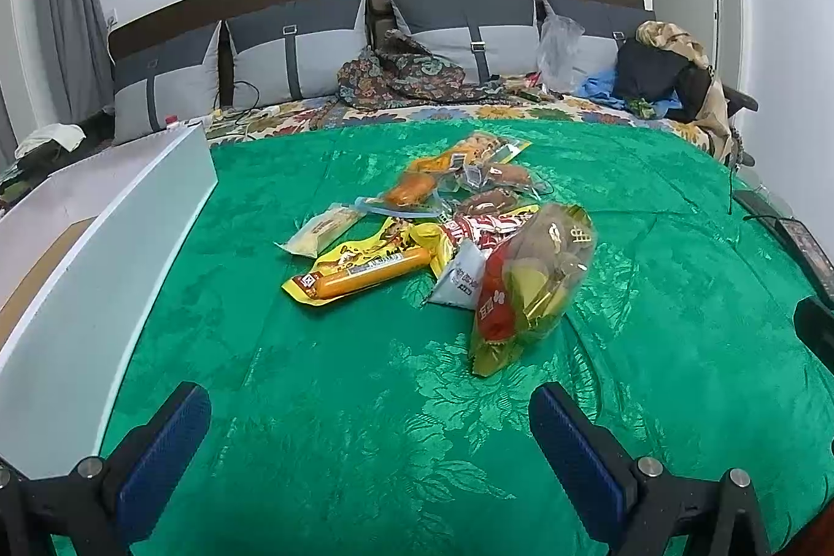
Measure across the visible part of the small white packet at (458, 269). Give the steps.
Real size ≈ 4.8 cm
Edge pixels: (450, 305), (465, 239)
Apparent size = sqrt((465 - 450)^2 + (305 - 239)^2) = 68 px
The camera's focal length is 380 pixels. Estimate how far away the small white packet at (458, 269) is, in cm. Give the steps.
Distance = focal length * real size / apparent size = 380 * 4.8 / 68 = 26.8 cm
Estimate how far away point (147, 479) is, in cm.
6.6
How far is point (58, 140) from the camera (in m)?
1.097
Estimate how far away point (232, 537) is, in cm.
15.2
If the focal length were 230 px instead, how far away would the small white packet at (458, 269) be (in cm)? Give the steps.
Distance = focal length * real size / apparent size = 230 * 4.8 / 68 = 16.2 cm
